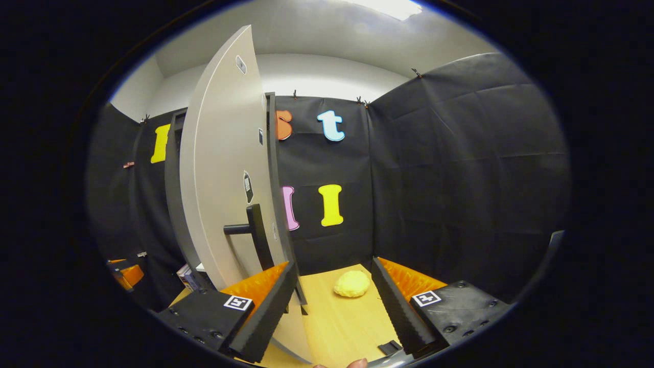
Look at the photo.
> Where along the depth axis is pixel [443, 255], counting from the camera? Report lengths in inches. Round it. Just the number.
22
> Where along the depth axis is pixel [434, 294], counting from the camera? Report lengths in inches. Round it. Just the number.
2
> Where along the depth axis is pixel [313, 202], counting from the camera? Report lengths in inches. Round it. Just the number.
37
